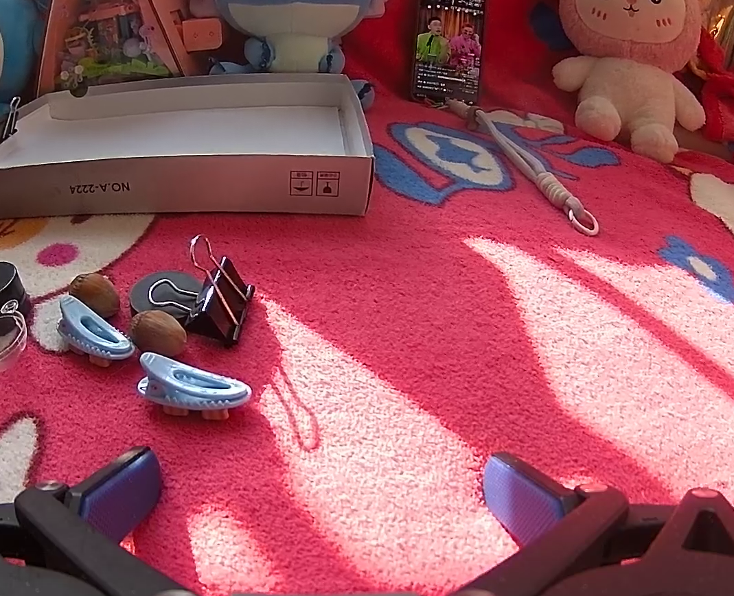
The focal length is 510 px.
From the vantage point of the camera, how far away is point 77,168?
9.46 inches

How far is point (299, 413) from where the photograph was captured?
0.545 ft

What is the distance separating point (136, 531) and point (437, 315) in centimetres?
14.4

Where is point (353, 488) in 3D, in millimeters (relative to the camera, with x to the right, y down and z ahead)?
(-4, 56, 144)

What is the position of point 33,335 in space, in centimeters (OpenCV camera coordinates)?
(-13.7, 1.3, 17.9)

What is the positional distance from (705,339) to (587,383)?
0.307ft

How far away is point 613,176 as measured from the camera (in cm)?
38.5

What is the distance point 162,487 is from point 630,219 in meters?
0.333

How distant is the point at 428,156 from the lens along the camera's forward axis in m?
0.364

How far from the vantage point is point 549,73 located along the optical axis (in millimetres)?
528

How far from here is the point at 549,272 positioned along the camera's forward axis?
24.9 centimetres

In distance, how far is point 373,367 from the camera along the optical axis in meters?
0.187

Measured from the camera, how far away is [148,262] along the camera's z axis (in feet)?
0.753

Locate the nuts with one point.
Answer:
(158,331)

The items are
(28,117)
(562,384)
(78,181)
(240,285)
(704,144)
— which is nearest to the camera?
(562,384)

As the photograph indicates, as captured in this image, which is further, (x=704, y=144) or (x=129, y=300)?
(x=704, y=144)

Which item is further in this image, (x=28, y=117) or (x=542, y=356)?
(x=28, y=117)

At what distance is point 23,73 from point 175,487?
49.0 cm
